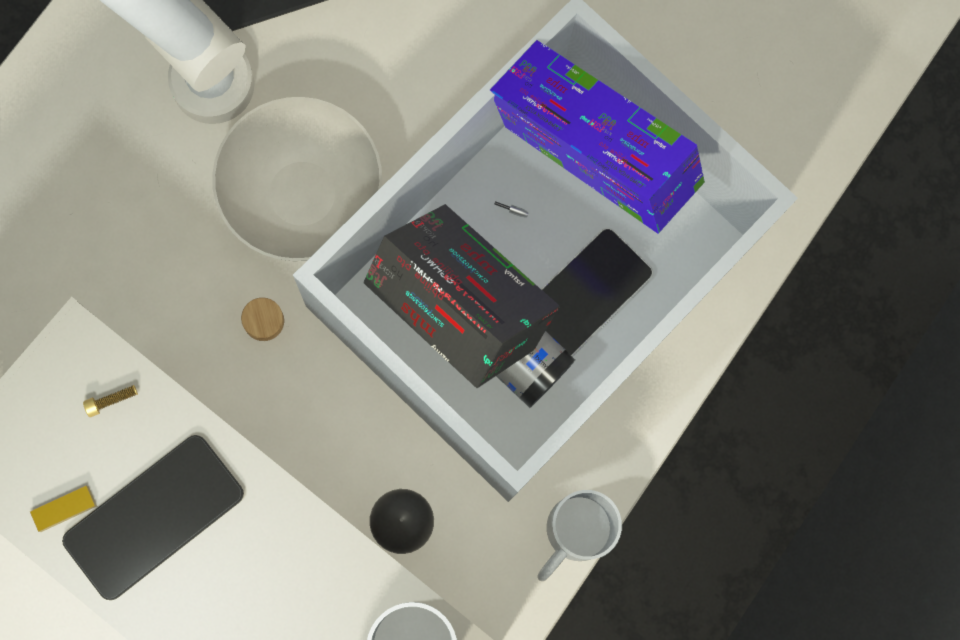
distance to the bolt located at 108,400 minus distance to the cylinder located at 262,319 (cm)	-31
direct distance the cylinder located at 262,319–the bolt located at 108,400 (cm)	33
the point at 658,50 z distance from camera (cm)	174
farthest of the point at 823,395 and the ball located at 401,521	point at 823,395
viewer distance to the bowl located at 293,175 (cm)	170
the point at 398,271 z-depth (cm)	152
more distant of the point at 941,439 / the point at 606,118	point at 941,439
